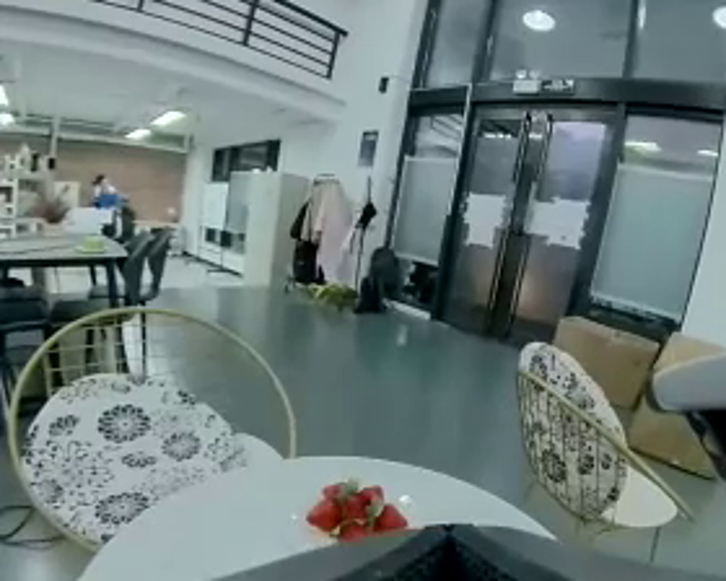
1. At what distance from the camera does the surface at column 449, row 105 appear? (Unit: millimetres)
4187 mm
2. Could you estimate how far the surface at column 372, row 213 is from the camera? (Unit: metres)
4.420 m
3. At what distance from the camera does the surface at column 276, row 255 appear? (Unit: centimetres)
511.8 cm
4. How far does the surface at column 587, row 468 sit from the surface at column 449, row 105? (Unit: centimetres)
435.7 cm
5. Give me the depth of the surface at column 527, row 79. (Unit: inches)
138.3 in
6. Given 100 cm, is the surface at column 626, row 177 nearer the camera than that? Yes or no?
No
